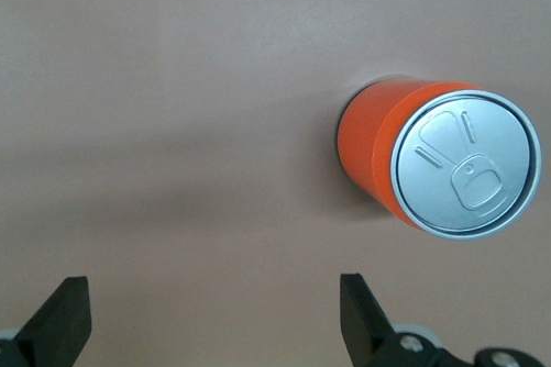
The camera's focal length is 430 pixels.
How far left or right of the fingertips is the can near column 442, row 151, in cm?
I'd say 22.7 cm right.

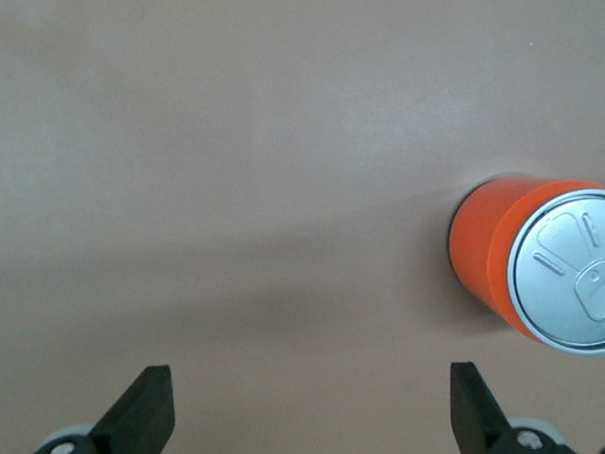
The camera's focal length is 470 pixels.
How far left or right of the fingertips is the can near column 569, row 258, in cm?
I'd say 23.5 cm right.

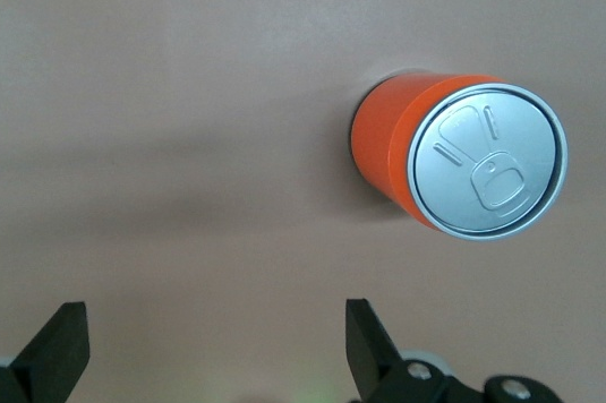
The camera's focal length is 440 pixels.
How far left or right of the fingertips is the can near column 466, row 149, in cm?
I'd say 23.7 cm right.

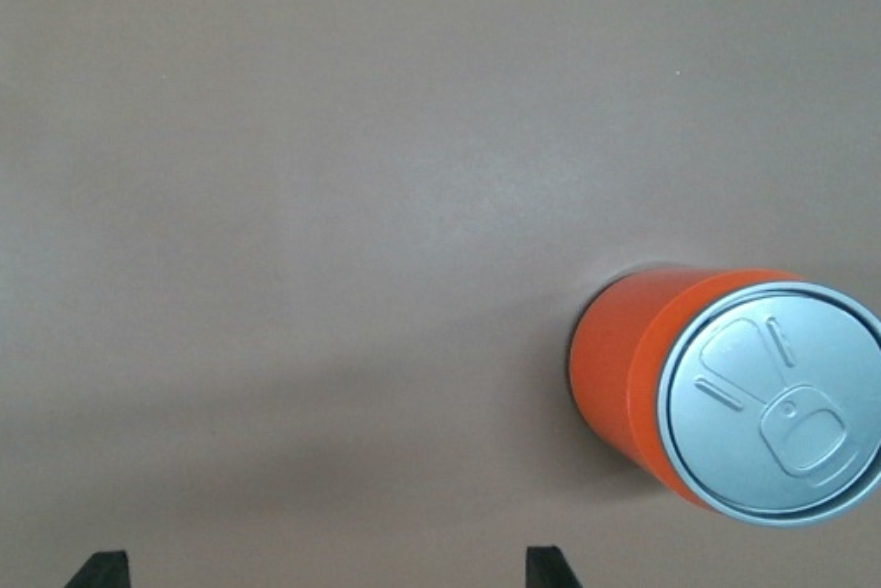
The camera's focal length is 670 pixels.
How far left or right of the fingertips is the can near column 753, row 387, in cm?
I'd say 26.6 cm right.

